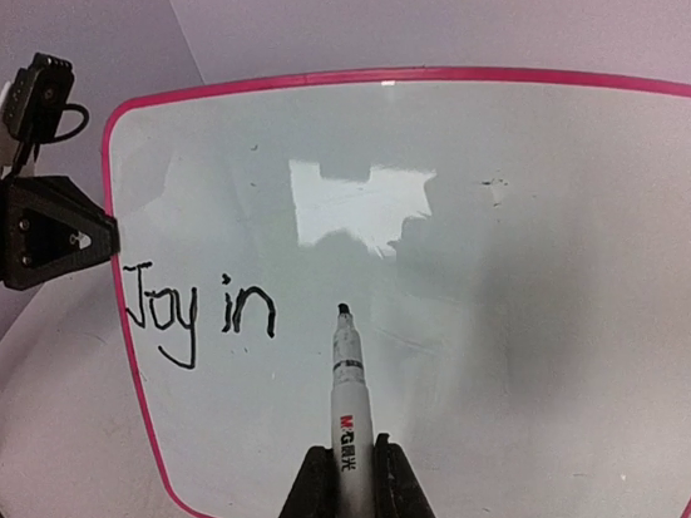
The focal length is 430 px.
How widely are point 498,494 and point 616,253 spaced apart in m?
0.140

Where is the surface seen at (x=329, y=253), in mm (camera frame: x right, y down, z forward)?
(-7, -2, 192)

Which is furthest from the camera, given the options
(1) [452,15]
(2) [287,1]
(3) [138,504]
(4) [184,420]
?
(2) [287,1]

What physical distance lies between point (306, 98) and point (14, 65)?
610 mm

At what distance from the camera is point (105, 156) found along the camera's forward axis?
0.688 feet

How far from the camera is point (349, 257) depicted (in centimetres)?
19.1

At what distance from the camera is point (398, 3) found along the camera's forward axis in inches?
20.18

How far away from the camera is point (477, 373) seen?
0.620 feet

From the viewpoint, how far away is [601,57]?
0.432m

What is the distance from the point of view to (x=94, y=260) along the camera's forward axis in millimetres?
219

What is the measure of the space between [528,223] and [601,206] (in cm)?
3.3

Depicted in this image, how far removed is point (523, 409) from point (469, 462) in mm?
41

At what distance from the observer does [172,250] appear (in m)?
0.213

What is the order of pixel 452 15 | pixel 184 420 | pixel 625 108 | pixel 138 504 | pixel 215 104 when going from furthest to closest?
pixel 452 15 > pixel 138 504 > pixel 184 420 > pixel 215 104 > pixel 625 108

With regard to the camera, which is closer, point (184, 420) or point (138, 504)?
point (184, 420)

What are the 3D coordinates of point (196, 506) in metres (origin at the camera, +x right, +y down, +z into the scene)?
(-0.107, 0.178, 0.264)

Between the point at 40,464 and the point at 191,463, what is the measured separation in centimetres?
26.5

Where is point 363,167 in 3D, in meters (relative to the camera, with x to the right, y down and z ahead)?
(0.007, -0.038, 0.178)

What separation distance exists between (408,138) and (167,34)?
768 mm

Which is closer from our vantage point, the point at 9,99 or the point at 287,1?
the point at 9,99

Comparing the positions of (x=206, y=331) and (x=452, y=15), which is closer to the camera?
(x=206, y=331)

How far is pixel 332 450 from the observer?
0.298 feet

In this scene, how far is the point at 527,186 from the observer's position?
0.164 meters
